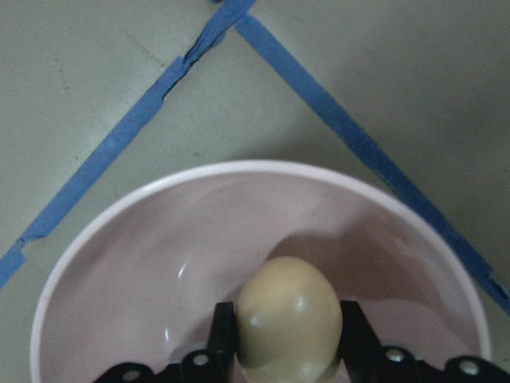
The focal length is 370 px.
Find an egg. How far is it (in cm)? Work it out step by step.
Location: (288, 310)
Opposite edges: (237, 319), (341, 319)
Apparent size = 341 - 237 = 104 px
Physical size ≈ 4.0 cm
Distance = focal length × physical size / apparent size = 370 × 4.0 / 104 = 14.2 cm
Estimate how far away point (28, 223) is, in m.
0.185
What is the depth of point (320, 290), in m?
0.138
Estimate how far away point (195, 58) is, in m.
0.166
